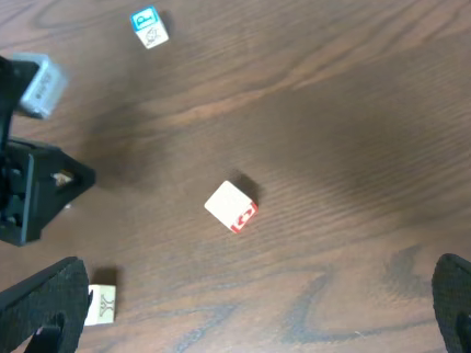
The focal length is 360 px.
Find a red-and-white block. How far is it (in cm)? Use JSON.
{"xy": [230, 205], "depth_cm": 30.0}
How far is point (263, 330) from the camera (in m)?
0.29
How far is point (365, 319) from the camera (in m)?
0.28
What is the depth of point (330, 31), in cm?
38.6
